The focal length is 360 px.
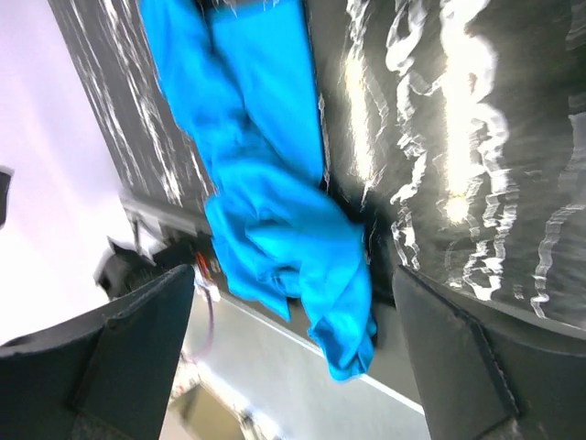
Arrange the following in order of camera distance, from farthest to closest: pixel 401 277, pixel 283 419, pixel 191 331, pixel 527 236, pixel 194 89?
pixel 191 331 → pixel 283 419 → pixel 194 89 → pixel 527 236 → pixel 401 277

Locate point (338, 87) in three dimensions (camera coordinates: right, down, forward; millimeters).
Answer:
(32, -106, 279)

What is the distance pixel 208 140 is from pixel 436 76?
249 mm

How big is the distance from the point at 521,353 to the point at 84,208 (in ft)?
2.79

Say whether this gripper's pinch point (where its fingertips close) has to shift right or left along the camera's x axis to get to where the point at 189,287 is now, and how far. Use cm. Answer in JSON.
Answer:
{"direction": "left", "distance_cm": 4.1}

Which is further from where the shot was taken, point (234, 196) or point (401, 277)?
point (234, 196)

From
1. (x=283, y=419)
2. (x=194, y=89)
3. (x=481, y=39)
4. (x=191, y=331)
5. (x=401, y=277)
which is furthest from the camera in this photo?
(x=191, y=331)

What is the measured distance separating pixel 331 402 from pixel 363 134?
0.41m

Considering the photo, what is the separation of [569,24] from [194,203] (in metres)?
0.48

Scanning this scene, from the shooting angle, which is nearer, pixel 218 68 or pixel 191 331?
pixel 218 68

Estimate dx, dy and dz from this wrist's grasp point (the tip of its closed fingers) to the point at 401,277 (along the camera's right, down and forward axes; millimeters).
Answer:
(43, 1, -9)

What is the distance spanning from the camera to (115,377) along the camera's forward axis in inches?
3.34

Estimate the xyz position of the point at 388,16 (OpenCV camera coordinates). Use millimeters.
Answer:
(59, -133, 228)

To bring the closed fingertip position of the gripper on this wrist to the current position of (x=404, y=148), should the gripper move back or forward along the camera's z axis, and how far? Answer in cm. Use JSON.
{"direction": "forward", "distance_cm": 11.3}

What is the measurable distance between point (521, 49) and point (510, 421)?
7.58 inches

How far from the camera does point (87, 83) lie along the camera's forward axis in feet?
2.13

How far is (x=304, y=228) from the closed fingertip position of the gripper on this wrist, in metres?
0.18

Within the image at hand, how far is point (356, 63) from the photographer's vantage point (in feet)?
0.85

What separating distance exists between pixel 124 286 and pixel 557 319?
50.6 cm

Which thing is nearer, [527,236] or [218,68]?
[527,236]

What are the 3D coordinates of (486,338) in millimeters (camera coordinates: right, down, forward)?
(41, 25, 77)

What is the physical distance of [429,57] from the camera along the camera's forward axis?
0.726 ft

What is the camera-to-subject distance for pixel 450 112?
0.23 metres

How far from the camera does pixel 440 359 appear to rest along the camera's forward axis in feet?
0.33

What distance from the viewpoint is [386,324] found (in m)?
0.36

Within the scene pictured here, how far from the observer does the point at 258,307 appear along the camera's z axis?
1.795 ft

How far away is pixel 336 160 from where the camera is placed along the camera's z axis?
1.026 feet
